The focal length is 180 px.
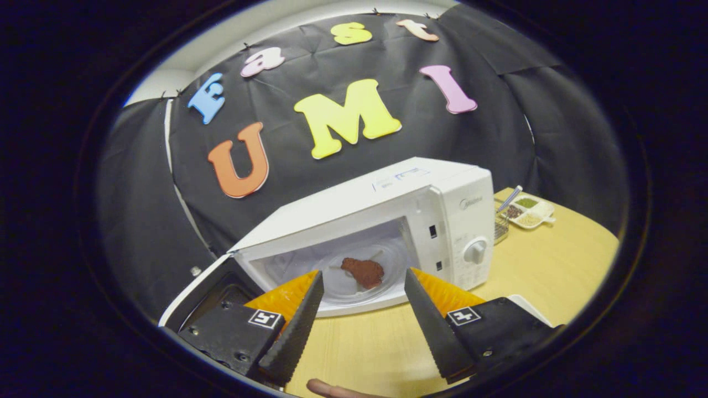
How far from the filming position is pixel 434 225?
0.762 feet

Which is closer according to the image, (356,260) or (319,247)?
(356,260)

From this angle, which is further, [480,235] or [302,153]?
[302,153]

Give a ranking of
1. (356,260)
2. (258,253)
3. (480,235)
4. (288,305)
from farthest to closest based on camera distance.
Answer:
(356,260)
(258,253)
(480,235)
(288,305)

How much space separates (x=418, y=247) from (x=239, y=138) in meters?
0.755

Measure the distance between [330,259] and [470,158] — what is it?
70.4cm

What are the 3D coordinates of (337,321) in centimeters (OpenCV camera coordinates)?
(-4.3, 30.2, 30.6)

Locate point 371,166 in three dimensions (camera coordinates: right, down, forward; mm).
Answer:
(56, -147, 632)

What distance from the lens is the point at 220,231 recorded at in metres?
0.627

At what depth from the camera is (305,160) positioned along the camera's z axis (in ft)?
2.044

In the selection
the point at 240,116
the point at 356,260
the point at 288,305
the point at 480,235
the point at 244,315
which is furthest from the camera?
the point at 240,116

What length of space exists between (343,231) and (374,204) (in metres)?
0.061

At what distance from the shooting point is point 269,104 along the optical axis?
55.0 centimetres

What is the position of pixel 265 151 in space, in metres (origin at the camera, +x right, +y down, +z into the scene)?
(-0.355, -0.227, 0.601)

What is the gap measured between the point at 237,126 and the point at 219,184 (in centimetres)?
28.6

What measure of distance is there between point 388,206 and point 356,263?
26.5 centimetres

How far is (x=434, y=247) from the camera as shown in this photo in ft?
0.806

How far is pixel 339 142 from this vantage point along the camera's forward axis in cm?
61.9

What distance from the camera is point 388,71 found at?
1.768 ft

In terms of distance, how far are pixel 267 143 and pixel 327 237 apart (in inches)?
22.12

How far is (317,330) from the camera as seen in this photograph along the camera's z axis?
289 mm

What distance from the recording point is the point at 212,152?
21.60 inches

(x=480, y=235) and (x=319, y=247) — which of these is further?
(x=319, y=247)
